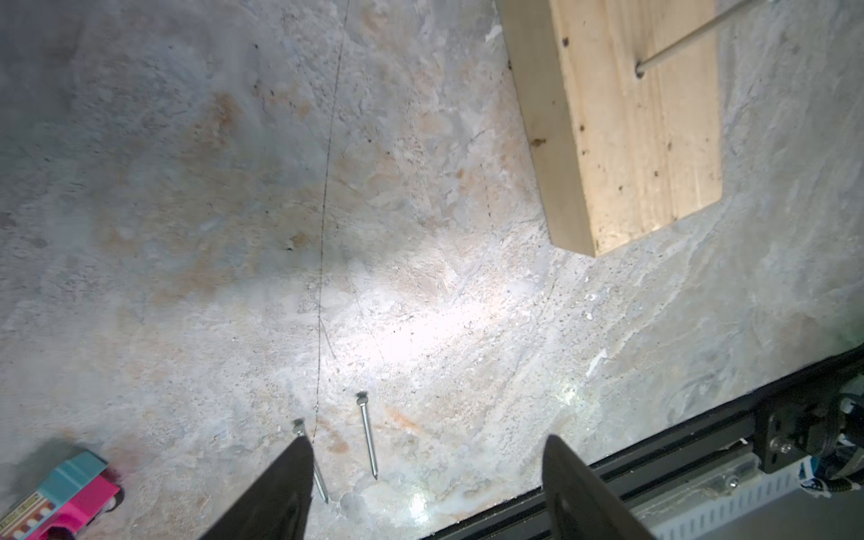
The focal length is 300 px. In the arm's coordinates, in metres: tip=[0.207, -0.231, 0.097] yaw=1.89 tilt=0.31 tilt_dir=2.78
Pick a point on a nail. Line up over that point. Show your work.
Nail: pixel (691, 38)
Where the gripper would land: (396, 329)
Error right in the picture ≈ 0.104 m
Error up in the picture ≈ 0.125 m
Picture right, in the arm's axes = (cos(yaw), sin(yaw)) = (cos(1.89), sin(1.89)) = (-0.314, 0.949)
Picture up, in the arm's axes = (-sin(yaw), cos(yaw)) = (-0.949, -0.314)
Move = error right × picture right + error up × picture up = 0.104 × (-0.314, 0.949) + 0.125 × (-0.949, -0.314) = (-0.151, 0.059) m
New position = tip + move = (0.207, -0.231) + (-0.151, 0.059) = (0.056, -0.172) m
Distance to move = √((-0.151)² + 0.059²) = 0.162 m
Lined up already (within 0.02 m)? 0.162 ≥ 0.02, so no
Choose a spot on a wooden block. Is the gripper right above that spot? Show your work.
Wooden block: pixel (641, 140)
Where the gripper would land: (396, 329)
Error right in the picture ≈ 0.112 m
Error up in the picture ≈ 0.096 m
Picture right, in the arm's axes = (cos(yaw), sin(yaw)) = (cos(1.89), sin(1.89)) = (-0.314, 0.949)
Picture up, in the arm's axes = (-sin(yaw), cos(yaw)) = (-0.949, -0.314)
Move = error right × picture right + error up × picture up = 0.112 × (-0.314, 0.949) + 0.096 × (-0.949, -0.314) = (-0.126, 0.076) m
New position = tip + move = (0.207, -0.231) + (-0.126, 0.076) = (0.081, -0.155) m
Distance to move = √((-0.126)² + 0.076²) = 0.147 m
Lined up (within 0.02 m)? 0.147 ≥ 0.02, so no
